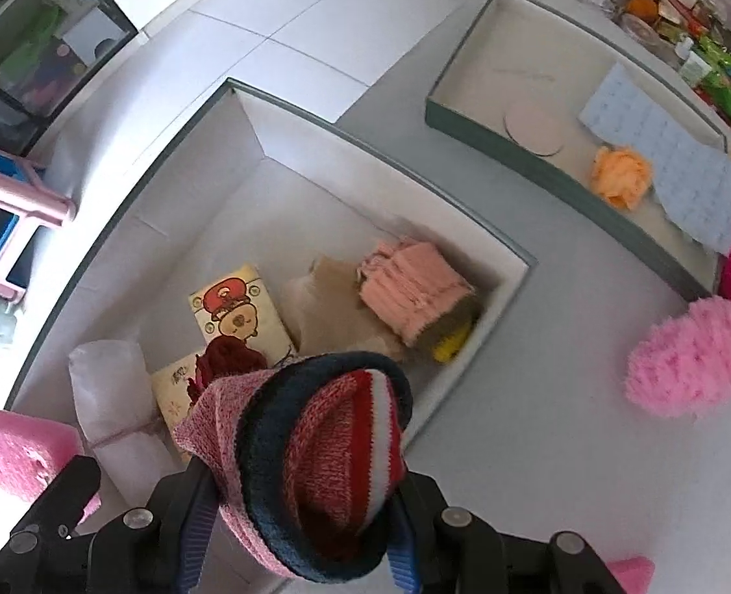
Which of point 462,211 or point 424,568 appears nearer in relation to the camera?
point 424,568

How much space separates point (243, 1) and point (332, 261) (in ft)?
4.321

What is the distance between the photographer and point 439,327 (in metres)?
0.228

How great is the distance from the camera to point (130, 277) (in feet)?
0.829

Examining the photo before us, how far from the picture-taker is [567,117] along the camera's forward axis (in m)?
0.307

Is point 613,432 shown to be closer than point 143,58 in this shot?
Yes

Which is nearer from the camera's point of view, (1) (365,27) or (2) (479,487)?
(2) (479,487)

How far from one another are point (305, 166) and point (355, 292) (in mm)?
103

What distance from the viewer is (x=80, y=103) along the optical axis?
100.0 cm

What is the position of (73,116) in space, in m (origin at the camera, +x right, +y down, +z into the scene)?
(-0.951, -0.668, 1.005)

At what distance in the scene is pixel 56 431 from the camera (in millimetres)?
123

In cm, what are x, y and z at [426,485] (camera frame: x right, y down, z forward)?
(1.7, 4.6, 9.2)

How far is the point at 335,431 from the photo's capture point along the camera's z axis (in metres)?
0.089

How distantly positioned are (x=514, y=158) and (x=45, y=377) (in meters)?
0.388

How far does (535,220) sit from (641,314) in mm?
121

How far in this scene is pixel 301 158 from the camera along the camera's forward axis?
0.276m

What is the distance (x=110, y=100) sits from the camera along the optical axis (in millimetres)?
1003

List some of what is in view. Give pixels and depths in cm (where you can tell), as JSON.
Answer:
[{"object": "orange puff", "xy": [620, 173], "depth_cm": 25.7}, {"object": "fluffy pink ball", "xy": [695, 355]}, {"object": "white bag", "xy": [111, 392], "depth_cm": 21.9}, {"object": "knitted sock", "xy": [312, 464], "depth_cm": 8.6}, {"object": "small pink sponge", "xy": [630, 574]}, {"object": "blue cloth", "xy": [672, 167]}]
